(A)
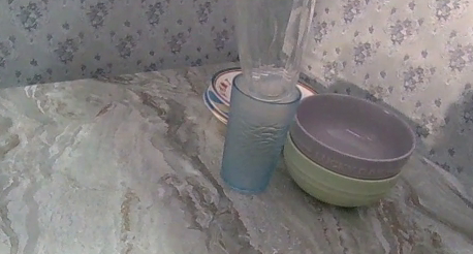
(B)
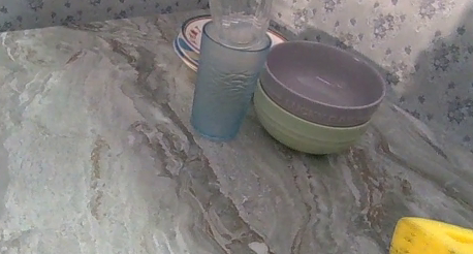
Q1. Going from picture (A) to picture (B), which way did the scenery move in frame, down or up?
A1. up

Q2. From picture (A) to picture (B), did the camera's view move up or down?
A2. down

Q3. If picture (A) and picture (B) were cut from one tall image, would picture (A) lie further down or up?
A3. up

